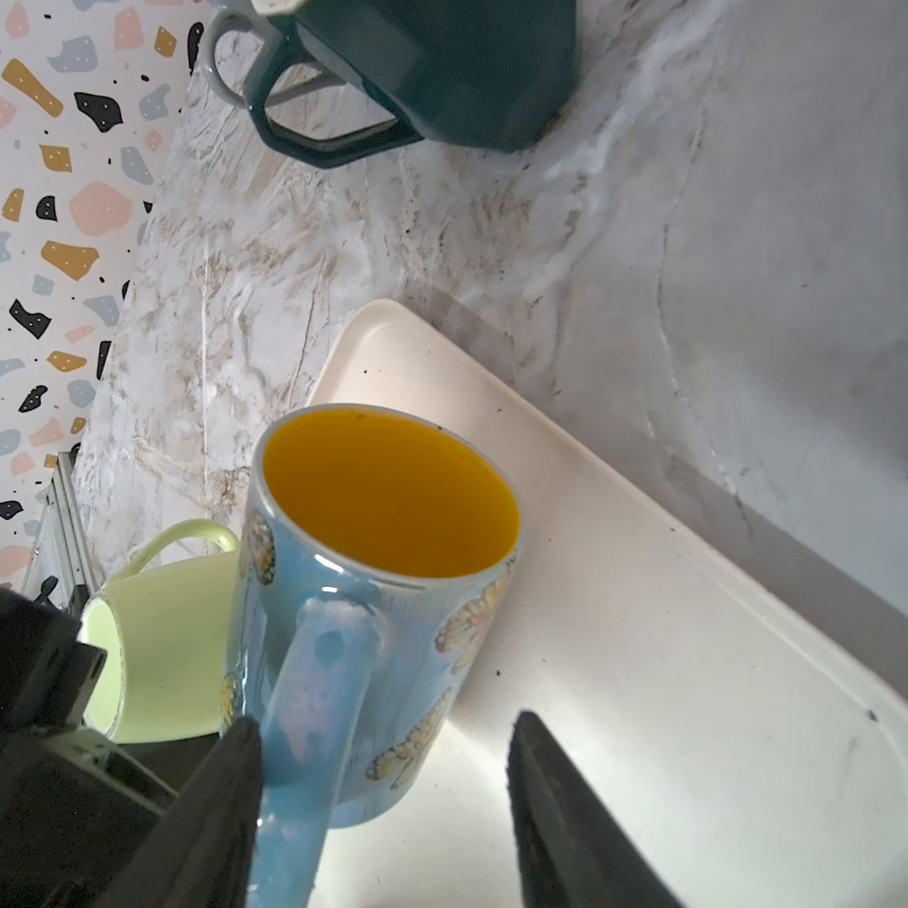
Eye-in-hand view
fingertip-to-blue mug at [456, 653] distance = 0.04m.
